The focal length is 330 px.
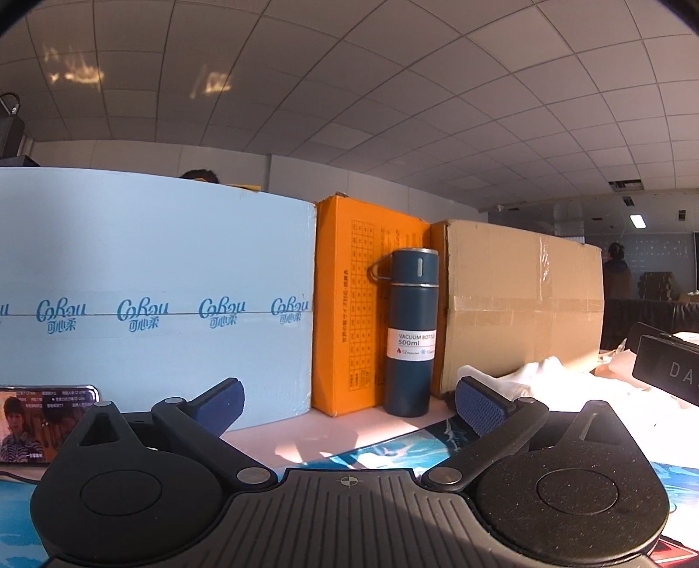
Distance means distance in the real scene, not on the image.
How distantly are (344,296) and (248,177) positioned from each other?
407.4cm

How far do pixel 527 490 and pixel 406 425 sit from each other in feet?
1.173

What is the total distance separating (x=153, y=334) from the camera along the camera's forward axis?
27.3 centimetres

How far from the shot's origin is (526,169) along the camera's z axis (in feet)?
12.521

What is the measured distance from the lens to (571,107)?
2135 mm

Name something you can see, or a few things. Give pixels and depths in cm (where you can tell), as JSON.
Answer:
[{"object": "light-blue foam board", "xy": [153, 306], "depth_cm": 27.4}, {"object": "taped cardboard box", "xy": [524, 306], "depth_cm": 50.2}, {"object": "orange box", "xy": [354, 306], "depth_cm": 42.3}, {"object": "phone", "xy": [43, 424]}, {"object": "blue printed mat", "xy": [393, 454], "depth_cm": 30.4}, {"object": "blue vacuum bottle", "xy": [410, 332], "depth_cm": 40.8}]

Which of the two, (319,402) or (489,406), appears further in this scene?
(319,402)

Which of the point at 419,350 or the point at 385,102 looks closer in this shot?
the point at 419,350

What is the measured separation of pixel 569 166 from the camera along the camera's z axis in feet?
11.115

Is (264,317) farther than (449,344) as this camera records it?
No

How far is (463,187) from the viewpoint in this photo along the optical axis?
16.238 ft

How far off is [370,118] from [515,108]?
58.77 inches

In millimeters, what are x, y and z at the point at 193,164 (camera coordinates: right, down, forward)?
(-1991, -1694, 3500)

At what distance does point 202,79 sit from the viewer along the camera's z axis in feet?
7.060

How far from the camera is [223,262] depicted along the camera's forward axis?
32.5 centimetres

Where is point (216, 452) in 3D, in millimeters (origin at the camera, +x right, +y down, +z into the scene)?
(-33, 37, 67)

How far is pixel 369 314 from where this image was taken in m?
0.441

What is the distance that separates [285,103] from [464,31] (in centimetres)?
184.0
